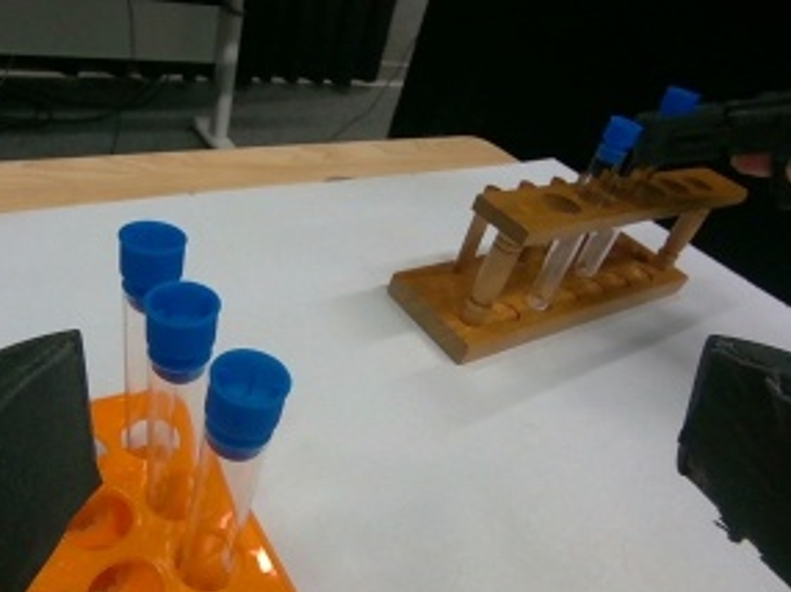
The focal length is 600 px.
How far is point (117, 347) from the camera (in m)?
0.278
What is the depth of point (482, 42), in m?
1.277
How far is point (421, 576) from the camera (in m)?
0.225
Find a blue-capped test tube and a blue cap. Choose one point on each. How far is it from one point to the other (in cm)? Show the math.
Blue-capped test tube: pixel (250, 374), depth ≈ 12.2 cm
Blue cap: pixel (181, 300), depth ≈ 13.5 cm
Offset in the image plane ≈ 2.3 cm
Depth offset = 13.5 − 12.2 = 1.3 cm
Straight-line distance = √(offset in the image plane² + depth offset²) = √(2.3² + 1.3²) = 2.6 cm
